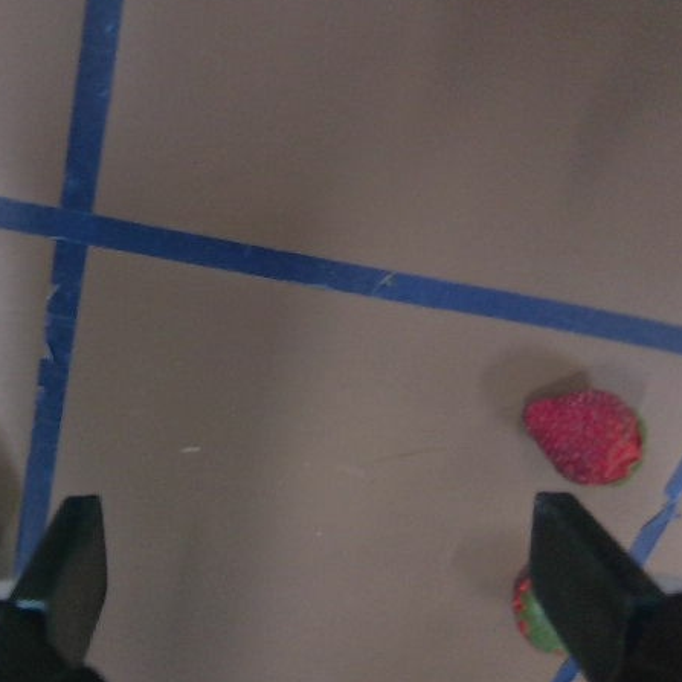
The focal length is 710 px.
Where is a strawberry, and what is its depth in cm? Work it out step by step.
Pixel: (589, 434)
Endpoints: (576, 392), (594, 484)
Span in the image = sqrt((594 - 576)^2 + (484 - 392)^2) = 94 px
True span: about 3.1 cm
Distance = focal length * true span / span in the image = 710 * 3.1 / 94 = 23.4 cm
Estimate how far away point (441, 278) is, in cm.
23.1
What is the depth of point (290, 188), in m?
0.21
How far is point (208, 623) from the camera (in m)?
0.29
